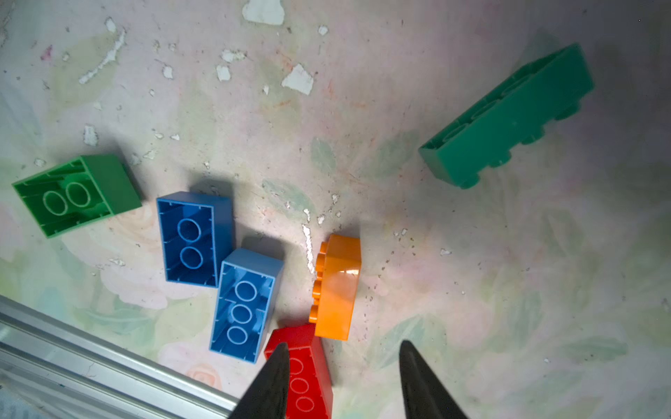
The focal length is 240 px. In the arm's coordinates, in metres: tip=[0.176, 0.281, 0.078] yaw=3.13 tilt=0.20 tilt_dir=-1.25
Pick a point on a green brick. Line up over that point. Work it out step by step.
Green brick: at (80, 192)
Where the gripper would land: (344, 301)
Gap right in the picture ≈ -0.152 m
Gap up in the picture ≈ 0.049 m
Picture right, in the arm's axes = (cos(yaw), sin(yaw)) = (cos(3.13), sin(3.13)) = (-1.000, 0.012)
Picture up, in the arm's axes = (-sin(yaw), cos(yaw)) = (-0.012, -1.000)
Move = gap right * picture right + gap up * picture up = -0.152 * (-1.000, 0.012) + 0.049 * (-0.012, -1.000) = (0.151, -0.051) m
Goal = tip + move = (0.176, 0.281) + (0.151, -0.051) = (0.327, 0.230) m
Length of the move = sqrt(0.151^2 + (-0.051)^2) = 0.159 m
Already lined up (within 0.02 m)? 0.159 >= 0.02, so no
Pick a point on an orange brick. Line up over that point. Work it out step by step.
Orange brick: at (339, 258)
Where the gripper would land: (344, 301)
Gap right in the picture ≈ -0.003 m
Gap up in the picture ≈ 0.022 m
Picture right, in the arm's axes = (cos(yaw), sin(yaw)) = (cos(3.13), sin(3.13)) = (-1.000, 0.012)
Picture up, in the arm's axes = (-sin(yaw), cos(yaw)) = (-0.012, -1.000)
Move = gap right * picture right + gap up * picture up = -0.003 * (-1.000, 0.012) + 0.022 * (-0.012, -1.000) = (0.003, -0.022) m
Goal = tip + move = (0.176, 0.281) + (0.003, -0.022) = (0.179, 0.259) m
Length of the move = sqrt(0.003^2 + (-0.022)^2) = 0.022 m
Already lined up (within 0.02 m)? 0.022 >= 0.02, so no
